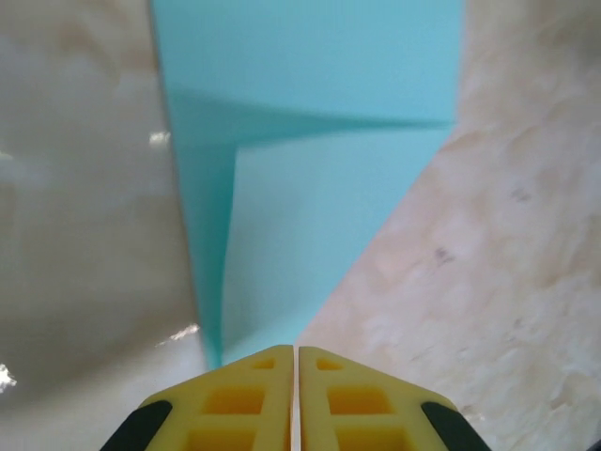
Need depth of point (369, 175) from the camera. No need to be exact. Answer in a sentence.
Measured from the camera, point (369, 175) is 12 cm away.

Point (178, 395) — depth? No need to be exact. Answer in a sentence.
From the viewpoint of this photo, point (178, 395) is 7 cm away.

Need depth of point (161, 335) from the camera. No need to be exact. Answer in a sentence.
The z-distance from the camera to point (161, 335) is 10 cm.

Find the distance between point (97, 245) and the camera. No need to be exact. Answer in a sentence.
Seen from the camera, point (97, 245) lies at a depth of 9 cm.

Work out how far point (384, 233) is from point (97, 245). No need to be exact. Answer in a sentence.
The estimated distance from point (97, 245) to point (384, 233) is 9 cm.

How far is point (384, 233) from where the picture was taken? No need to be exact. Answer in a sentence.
Looking through the camera, point (384, 233) is about 13 cm away.

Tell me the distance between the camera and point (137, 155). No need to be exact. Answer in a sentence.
The photo places point (137, 155) at a depth of 9 cm.

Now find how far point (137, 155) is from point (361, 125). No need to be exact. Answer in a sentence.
The distance separating point (361, 125) and point (137, 155) is roughly 7 cm.

